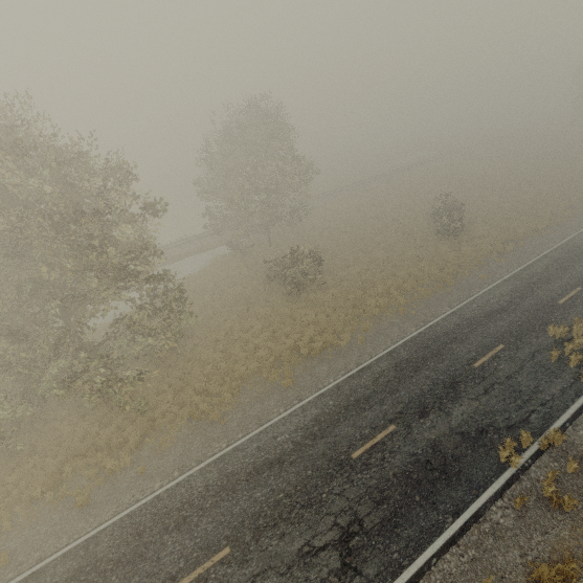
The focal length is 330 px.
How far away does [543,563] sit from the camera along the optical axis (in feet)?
30.2

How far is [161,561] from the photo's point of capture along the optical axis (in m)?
11.4

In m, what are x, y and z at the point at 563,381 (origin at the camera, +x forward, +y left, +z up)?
(14.44, -11.53, -3.79)

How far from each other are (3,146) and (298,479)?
17.0 meters

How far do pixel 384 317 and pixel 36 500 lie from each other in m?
19.3

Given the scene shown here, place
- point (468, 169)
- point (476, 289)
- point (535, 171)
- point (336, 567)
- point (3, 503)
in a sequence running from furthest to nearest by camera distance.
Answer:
point (468, 169), point (535, 171), point (476, 289), point (3, 503), point (336, 567)

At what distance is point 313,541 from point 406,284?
16.3 meters

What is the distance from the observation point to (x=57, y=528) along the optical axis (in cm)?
1330

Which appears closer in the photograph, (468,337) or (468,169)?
(468,337)

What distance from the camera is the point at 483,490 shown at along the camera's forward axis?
11.5 metres

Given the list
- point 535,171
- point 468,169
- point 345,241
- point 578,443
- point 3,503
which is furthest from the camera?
point 468,169

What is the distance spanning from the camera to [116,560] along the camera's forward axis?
11.7 meters

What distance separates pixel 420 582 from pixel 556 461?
6410 mm

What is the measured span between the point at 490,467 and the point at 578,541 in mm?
2628

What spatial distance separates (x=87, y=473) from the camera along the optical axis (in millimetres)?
14967

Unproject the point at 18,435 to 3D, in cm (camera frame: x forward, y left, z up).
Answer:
(1724, 1385, -728)

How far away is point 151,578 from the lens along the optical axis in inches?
433

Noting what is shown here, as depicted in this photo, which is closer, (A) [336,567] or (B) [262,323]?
(A) [336,567]

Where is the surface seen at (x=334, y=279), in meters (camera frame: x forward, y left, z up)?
(26.20, -3.35, 0.95)

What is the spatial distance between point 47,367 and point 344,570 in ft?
44.2

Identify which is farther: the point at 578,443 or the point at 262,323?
the point at 262,323
